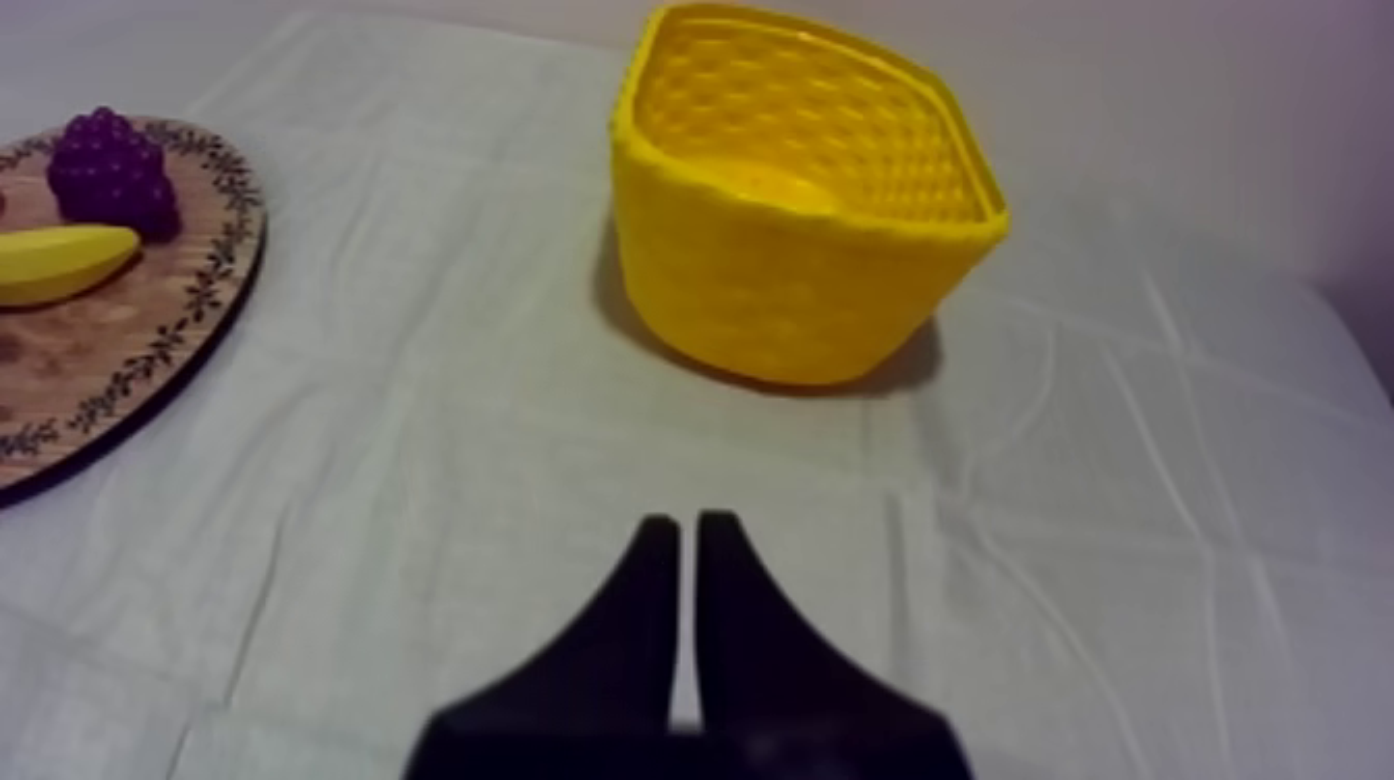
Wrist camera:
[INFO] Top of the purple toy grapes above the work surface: 4.8 centimetres
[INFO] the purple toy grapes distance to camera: 31.8 centimetres
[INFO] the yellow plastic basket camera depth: 49.0 centimetres
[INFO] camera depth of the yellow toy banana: 28.5 centimetres
